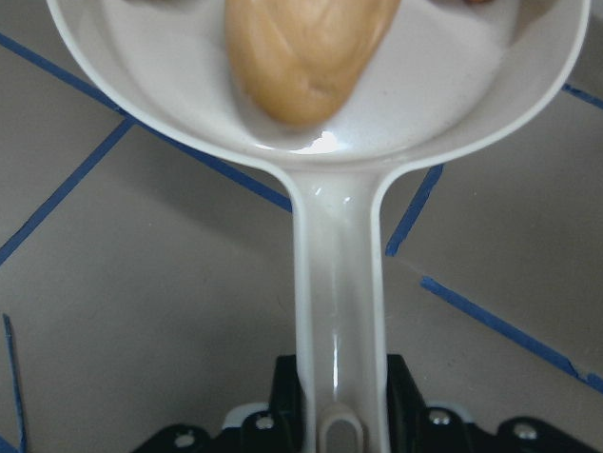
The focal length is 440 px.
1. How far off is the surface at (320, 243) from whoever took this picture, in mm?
157 millimeters
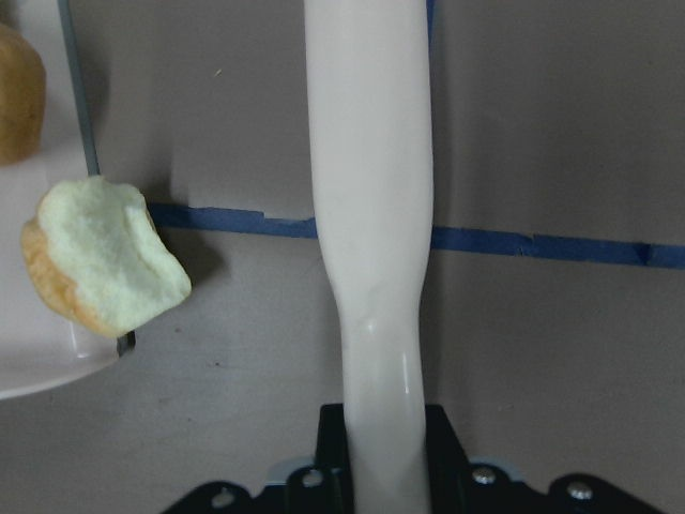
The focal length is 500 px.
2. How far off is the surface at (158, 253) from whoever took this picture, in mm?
200 millimeters
